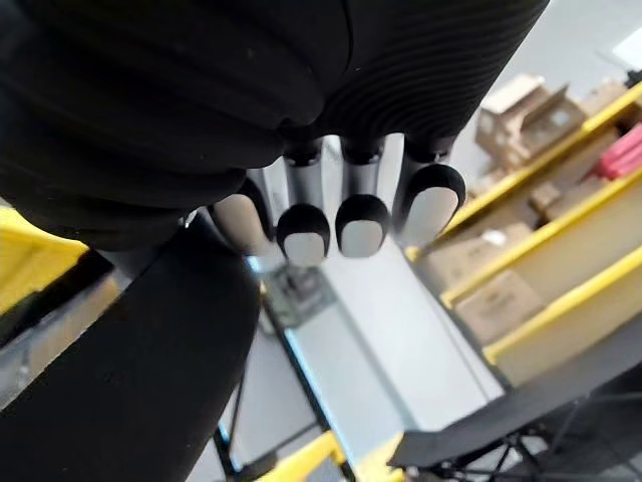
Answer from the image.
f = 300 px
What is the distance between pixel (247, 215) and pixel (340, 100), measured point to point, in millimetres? 50mm
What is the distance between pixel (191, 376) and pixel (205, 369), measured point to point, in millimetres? 4mm
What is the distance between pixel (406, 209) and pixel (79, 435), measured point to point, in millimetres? 119mm
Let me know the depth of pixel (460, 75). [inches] 2.7in
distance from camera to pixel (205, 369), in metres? 0.091m
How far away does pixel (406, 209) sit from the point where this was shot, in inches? 4.5in
